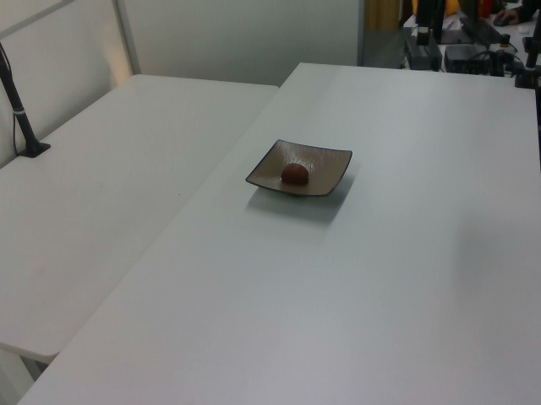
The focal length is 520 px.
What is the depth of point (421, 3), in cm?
88.1
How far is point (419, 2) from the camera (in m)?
0.881
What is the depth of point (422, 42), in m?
0.934
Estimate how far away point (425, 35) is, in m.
0.923
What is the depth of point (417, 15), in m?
0.893
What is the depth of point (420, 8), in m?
0.885
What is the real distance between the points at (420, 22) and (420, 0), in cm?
3.6
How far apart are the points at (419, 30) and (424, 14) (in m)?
0.100
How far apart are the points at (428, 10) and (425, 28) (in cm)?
3.9
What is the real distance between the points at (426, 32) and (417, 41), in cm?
2.2
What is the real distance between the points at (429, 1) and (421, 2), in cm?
1.4
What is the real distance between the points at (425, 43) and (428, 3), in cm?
7.9
